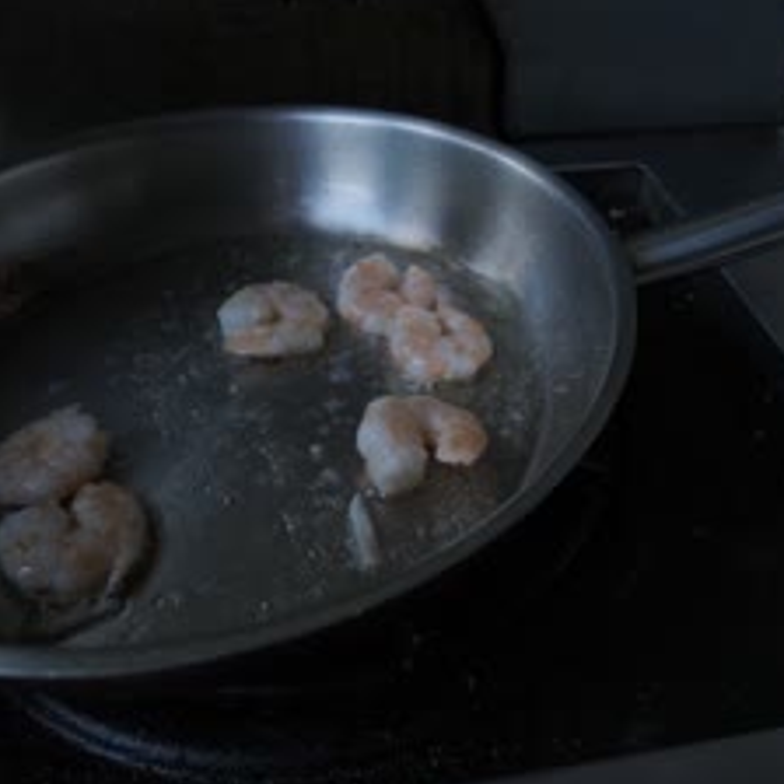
How far are the stainless steel frying pan @ (162, 383) and the cooked shrimp @ (75, 544) from each other?
Options: 29.3 centimetres | 8.1 centimetres | 15.4 centimetres
8.1 centimetres
Which one is farther, camera-wise: the stainless steel frying pan or the spot at pixel (12, 621)?
Options: the stainless steel frying pan | the spot at pixel (12, 621)
the stainless steel frying pan
Any idea how far the spot at pixel (12, 621) is from the pink shrimp @ (411, 439)?
Options: 24.7 centimetres | 12.7 centimetres
12.7 centimetres
How far would I have to move to get from the spot at pixel (15, 211) to the spot at pixel (694, 397) in a straight line?
Options: 13.1 centimetres | 25.6 centimetres | 6.7 centimetres | 3.4 centimetres
25.6 centimetres
How far back from the lens is the cooked shrimp @ (75, 544)?
Options: 21.5 centimetres | 31.1 centimetres
31.1 centimetres
Work out how far the spot at pixel (694, 397) is from the camera's viewpoint.
Options: 63.0 centimetres | 37.3 centimetres
37.3 centimetres
Find the distance between the pink shrimp @ (411, 439) and the camera.
Options: 34.2 centimetres | 18.6 centimetres
34.2 centimetres
